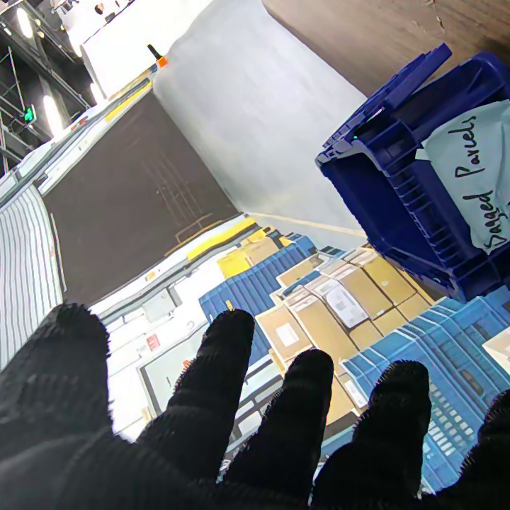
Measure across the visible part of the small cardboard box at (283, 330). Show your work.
Real span ≈ 5.4 cm
Endpoints: (268, 340), (298, 322)
Span in pixels = √((298 − 268)² + (340 − 322)²) = 35 px
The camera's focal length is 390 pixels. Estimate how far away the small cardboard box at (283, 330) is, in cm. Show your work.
Depth = focal length × real span / span in pixels = 390 × 5.4 / 35 = 60.2 cm
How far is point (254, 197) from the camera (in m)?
0.770
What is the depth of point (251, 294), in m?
0.648
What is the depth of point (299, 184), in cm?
74.0
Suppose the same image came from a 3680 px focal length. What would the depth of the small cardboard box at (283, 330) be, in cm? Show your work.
Depth = focal length × real span / span in pixels = 3680 × 5.4 / 35 = 567.8 cm
